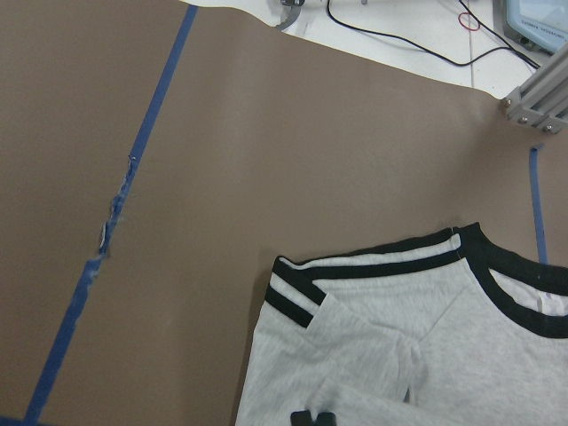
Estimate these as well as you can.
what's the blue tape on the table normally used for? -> Tape like that is normally used to mark out an area or hold things down.
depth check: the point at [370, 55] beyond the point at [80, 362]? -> yes
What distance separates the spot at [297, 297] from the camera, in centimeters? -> around 33.4 centimetres
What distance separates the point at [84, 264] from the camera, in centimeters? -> around 31.0 centimetres
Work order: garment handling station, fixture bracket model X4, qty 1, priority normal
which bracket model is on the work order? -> X4
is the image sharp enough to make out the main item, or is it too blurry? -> It's a bit soft and low-res, but the main item is still easy to make out.
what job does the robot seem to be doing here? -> Probably folding or flattening a garment.
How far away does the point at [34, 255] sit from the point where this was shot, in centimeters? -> around 30.4 centimetres
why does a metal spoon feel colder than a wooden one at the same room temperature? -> Metal conducts heat away from your hand faster than wood does.
